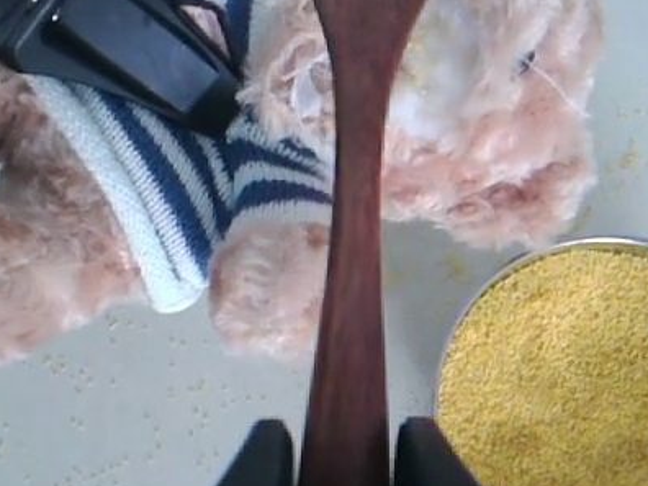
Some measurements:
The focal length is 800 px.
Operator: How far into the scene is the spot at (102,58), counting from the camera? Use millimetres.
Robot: Approximately 224 millimetres.
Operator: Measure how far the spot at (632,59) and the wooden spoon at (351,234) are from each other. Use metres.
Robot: Close to 0.339 metres.
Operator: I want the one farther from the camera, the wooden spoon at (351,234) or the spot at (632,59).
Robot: The spot at (632,59) is further.
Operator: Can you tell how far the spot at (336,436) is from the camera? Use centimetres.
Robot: Somewhere near 10.4 centimetres.
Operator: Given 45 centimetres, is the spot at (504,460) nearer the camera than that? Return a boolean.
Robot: true
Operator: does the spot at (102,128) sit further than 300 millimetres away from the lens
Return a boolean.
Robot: false
